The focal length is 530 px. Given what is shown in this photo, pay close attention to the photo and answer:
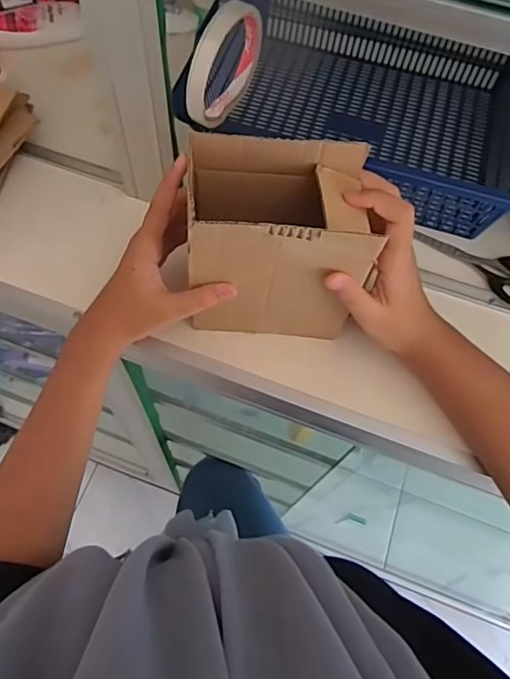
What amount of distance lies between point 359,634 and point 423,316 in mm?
244

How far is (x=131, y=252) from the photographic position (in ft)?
1.350

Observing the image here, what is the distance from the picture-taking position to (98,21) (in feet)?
1.169

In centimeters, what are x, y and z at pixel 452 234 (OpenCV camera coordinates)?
(20.0, -10.7, 53.6)

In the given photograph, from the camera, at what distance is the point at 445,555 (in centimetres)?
140.8

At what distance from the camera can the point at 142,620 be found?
266 millimetres

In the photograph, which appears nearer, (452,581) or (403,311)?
(403,311)

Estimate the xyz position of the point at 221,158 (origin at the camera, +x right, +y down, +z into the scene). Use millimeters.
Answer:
(-24, -133, 378)

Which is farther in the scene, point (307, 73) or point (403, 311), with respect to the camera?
point (307, 73)

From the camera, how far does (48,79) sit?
1.992ft

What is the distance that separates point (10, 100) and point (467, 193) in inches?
17.93

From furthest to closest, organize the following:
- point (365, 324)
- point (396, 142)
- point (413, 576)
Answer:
point (413, 576)
point (396, 142)
point (365, 324)

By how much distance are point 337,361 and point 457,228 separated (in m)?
0.187

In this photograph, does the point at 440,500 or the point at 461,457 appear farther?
the point at 440,500

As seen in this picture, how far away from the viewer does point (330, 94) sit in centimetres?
60.1

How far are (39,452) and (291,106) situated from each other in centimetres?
45.1

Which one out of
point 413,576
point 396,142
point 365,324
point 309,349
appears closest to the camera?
point 365,324

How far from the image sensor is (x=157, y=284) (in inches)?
16.32

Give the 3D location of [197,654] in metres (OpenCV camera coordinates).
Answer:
(-0.026, 0.141, 0.245)

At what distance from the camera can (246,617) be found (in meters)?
0.274

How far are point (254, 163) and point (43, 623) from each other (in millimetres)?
316

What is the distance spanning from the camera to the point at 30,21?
59.3 centimetres

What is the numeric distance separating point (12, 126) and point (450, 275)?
448 mm
